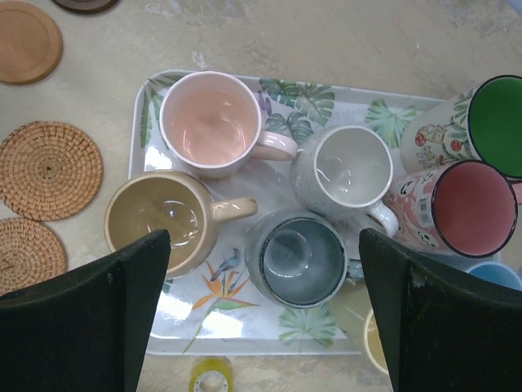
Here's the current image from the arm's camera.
forward gap from the gripper tips along the gripper's pointing direction to the woven coaster at [51, 167] (m): 0.158
fingertips to the tray at [198, 322] (m): 0.246
the tape roll at [210, 376] distance from fingertips (m): 0.271
the woven coaster at [51, 167] sideways distance from gripper (m): left: 0.228
